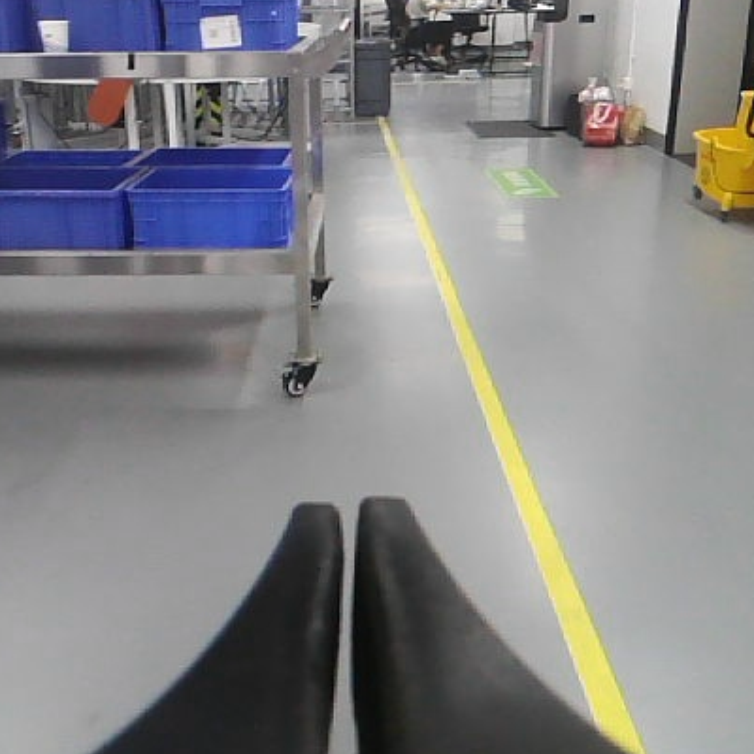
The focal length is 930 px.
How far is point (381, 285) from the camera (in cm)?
328.1
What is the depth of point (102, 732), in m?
1.354
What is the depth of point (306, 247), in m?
2.295
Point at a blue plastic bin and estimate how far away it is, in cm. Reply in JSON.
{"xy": [183, 206], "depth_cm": 232.3}
